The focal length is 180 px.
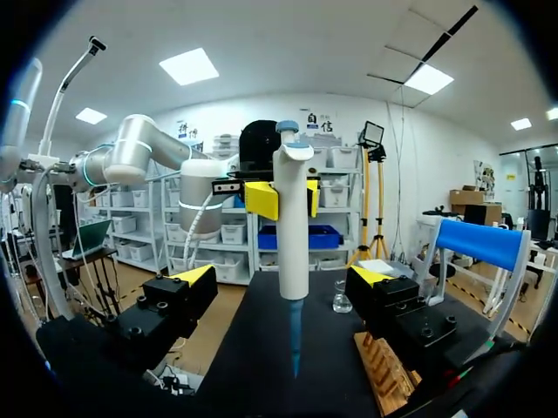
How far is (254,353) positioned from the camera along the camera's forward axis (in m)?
0.289

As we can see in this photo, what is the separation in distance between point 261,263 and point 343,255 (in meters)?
1.075

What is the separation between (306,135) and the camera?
2378 millimetres

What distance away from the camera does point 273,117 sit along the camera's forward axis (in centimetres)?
239.4

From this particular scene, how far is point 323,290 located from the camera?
584 millimetres

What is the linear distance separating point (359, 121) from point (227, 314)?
9.605 feet

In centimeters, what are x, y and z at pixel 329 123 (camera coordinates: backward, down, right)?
(-236.2, -113.8, 65.0)

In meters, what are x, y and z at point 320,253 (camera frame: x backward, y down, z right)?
(-2.236, 0.631, 0.473)

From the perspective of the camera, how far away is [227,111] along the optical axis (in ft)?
7.958

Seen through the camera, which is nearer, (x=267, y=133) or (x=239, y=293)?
(x=267, y=133)

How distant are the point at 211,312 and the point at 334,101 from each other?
10.084 ft

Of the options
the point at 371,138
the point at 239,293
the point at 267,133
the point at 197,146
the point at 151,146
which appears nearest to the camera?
the point at 267,133

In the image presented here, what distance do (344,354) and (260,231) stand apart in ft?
6.113

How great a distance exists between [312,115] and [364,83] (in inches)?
35.72

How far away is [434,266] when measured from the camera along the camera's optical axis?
51.70 inches

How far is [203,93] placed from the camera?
221.2 cm

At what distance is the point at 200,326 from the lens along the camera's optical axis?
119.7 centimetres

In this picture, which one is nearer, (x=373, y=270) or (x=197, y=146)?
(x=373, y=270)

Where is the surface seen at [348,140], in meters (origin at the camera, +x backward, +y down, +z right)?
(-2.353, -0.886, 0.913)

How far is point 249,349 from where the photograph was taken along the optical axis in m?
0.299

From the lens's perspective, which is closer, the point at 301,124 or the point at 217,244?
the point at 217,244

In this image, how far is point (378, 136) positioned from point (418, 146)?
1.364 m

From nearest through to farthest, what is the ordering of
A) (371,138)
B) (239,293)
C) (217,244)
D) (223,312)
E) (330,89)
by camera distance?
(223,312) → (371,138) → (239,293) → (217,244) → (330,89)
